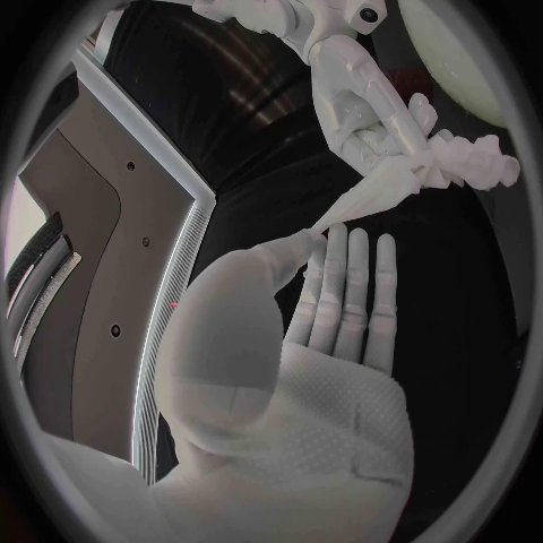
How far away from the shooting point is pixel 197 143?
42.50 inches

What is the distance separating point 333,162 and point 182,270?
4.347 feet

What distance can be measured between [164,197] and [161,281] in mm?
570

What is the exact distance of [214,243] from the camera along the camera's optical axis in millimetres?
1214

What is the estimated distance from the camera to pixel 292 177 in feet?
3.075

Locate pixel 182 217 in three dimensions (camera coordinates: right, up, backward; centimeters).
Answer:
(-81.9, 39.7, -121.0)

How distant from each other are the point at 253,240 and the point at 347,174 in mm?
624

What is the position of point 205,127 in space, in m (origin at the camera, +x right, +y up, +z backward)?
(-0.554, 0.949, -0.963)

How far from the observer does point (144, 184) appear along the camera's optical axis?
0.892 m

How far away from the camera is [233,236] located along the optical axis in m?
1.075

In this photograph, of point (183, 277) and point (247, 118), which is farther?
point (183, 277)

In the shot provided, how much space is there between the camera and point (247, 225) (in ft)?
3.371

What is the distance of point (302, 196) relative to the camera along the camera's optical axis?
82.6cm

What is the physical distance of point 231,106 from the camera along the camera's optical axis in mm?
838

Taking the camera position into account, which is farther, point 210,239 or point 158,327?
point 210,239

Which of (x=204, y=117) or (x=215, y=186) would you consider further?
(x=215, y=186)

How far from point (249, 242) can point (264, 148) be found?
680mm

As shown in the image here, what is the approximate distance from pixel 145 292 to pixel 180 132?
112.3 centimetres

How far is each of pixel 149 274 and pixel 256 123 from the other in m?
1.230

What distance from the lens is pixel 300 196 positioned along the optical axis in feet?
2.747

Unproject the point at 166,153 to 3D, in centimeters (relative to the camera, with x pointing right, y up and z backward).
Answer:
(-95.7, 85.9, -102.1)
